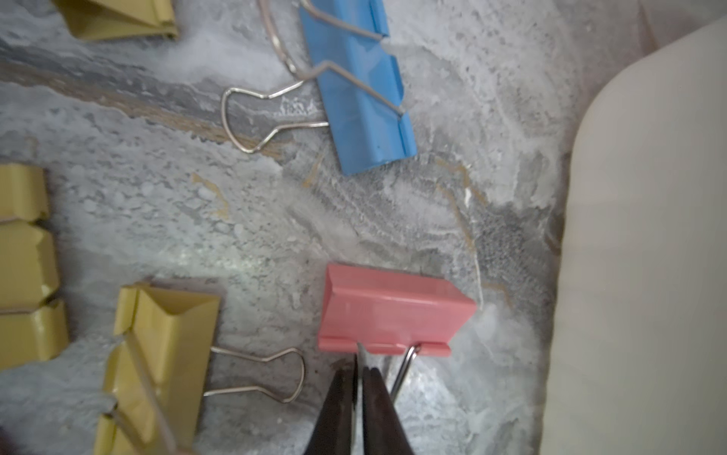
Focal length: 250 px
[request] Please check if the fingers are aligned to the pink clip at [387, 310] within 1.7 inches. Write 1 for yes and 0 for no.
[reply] 1
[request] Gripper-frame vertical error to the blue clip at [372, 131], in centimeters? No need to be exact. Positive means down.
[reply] -8
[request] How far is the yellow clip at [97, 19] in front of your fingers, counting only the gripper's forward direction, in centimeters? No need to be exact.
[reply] 2
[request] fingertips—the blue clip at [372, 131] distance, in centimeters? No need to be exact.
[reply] 8
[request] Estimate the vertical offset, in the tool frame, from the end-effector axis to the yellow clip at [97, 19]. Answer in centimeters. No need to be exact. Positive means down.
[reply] -10
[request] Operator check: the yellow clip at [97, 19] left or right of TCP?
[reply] left
